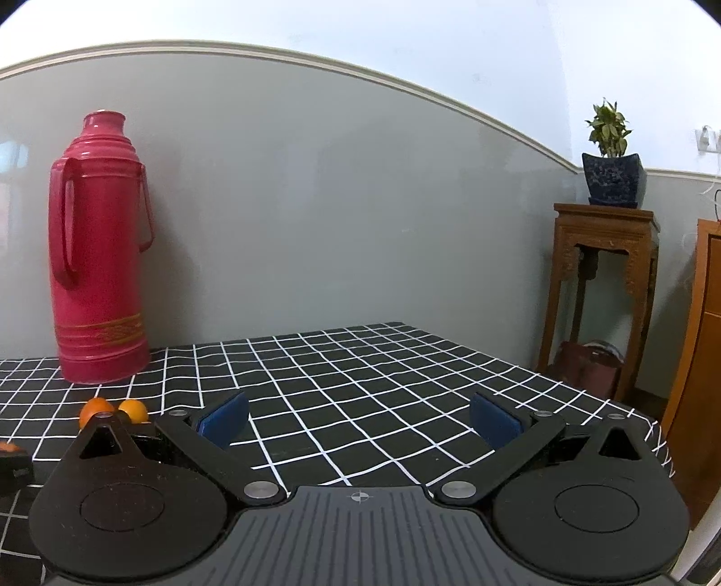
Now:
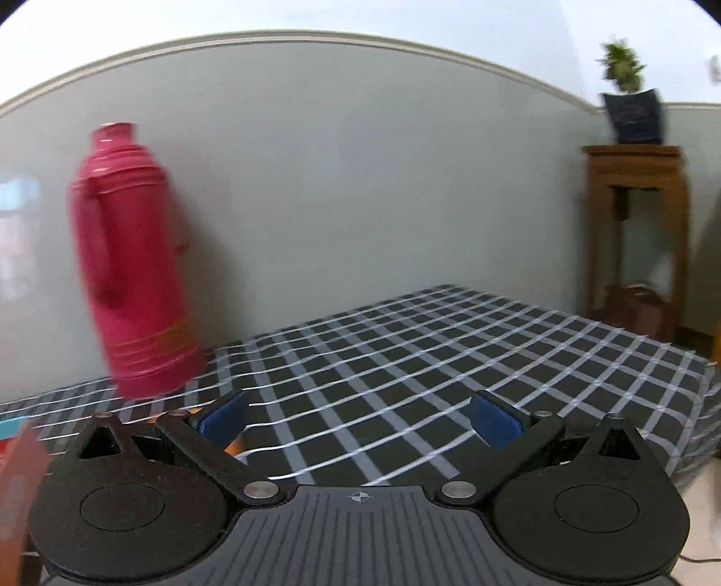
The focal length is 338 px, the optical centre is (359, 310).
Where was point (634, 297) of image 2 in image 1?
[589, 355]
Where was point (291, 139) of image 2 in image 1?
[268, 158]
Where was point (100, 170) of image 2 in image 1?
[84, 154]
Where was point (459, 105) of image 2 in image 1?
[438, 150]
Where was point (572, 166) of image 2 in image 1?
[543, 224]
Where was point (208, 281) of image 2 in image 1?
[166, 282]
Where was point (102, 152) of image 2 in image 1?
[88, 137]
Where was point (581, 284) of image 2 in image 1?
[536, 338]
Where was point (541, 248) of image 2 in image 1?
[499, 299]
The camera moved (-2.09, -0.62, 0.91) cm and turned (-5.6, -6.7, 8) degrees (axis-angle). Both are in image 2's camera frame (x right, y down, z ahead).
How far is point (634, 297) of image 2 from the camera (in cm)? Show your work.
Same point in image 1: (589, 355)
Lens distortion: too large to triangulate
Depth by eye ≈ 76.2 cm
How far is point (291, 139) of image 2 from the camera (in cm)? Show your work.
Same point in image 1: (268, 158)
Lens distortion: too large to triangulate
Depth by eye ≈ 50.6 cm
